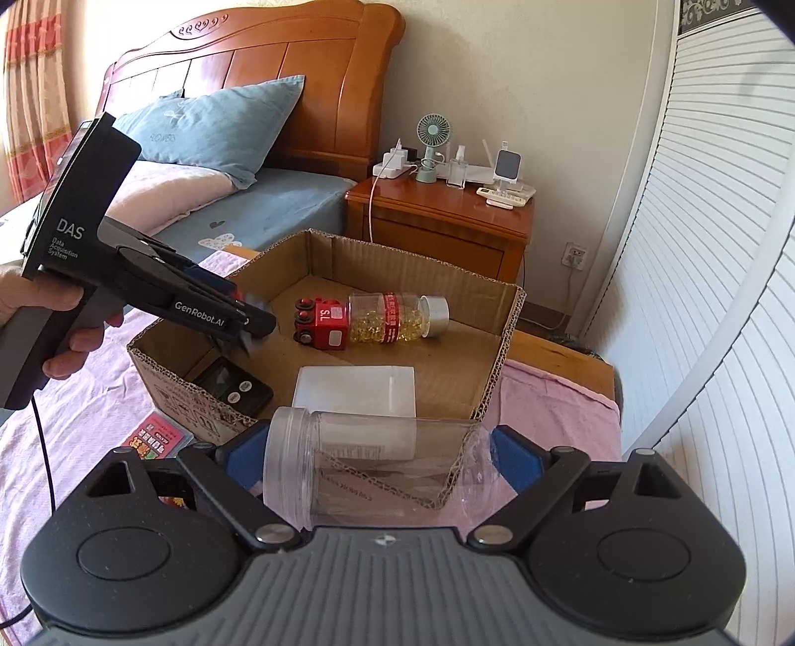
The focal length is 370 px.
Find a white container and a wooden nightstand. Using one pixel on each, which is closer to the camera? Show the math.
White container: pixel (332, 389), depth ~ 25.1 cm
Wooden nightstand: pixel (437, 220), depth ~ 86.2 cm
Compare the depths: 25.1 < 86.2
Closer: white container
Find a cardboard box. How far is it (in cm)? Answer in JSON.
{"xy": [456, 366], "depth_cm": 34.0}
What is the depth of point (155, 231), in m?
0.72
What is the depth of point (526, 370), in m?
0.36
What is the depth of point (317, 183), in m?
0.99
